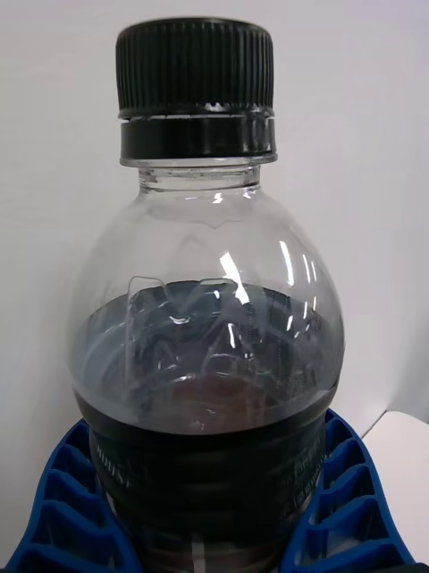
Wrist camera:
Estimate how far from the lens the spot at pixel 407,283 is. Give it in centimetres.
I'd say 46.5 cm.

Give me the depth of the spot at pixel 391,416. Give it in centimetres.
Maybe 65.8 cm.

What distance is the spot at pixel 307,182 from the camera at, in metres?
Around 0.246 m.

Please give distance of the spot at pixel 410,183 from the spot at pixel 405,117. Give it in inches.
Roughly 3.0 in.

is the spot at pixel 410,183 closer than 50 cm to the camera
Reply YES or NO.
YES

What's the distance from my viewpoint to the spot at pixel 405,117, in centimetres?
Close to 31.3 cm.

